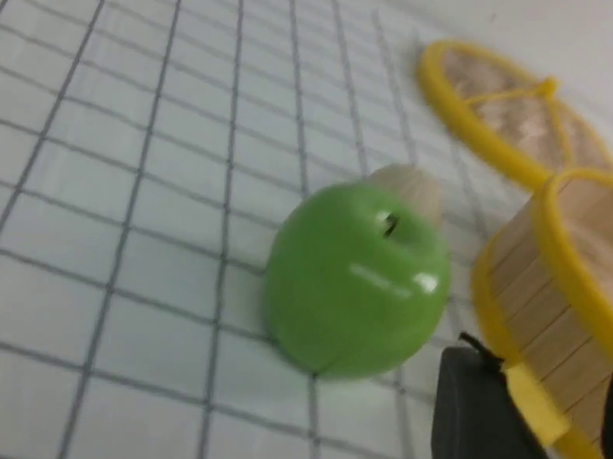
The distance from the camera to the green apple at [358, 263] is twenty-seven centimetres.
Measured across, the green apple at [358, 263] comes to eight centimetres.
